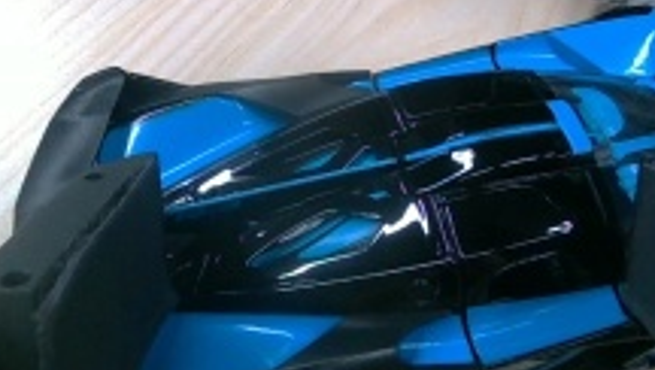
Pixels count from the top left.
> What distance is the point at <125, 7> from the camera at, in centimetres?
~18.3 cm
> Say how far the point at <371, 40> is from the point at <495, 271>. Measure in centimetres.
~9.6 cm
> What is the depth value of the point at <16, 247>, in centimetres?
~6.9 cm
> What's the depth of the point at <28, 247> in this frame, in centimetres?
~6.9 cm
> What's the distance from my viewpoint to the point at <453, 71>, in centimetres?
~11.5 cm
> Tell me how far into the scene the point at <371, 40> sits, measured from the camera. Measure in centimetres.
~17.1 cm
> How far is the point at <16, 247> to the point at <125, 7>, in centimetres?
~12.9 cm
